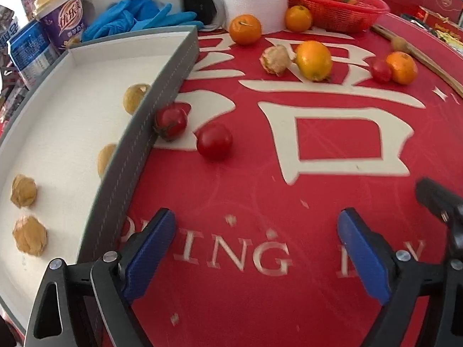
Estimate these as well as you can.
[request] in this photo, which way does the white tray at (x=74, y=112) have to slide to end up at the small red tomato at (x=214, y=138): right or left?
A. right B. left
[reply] A. right
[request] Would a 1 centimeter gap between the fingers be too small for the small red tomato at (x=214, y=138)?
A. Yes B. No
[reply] A. Yes
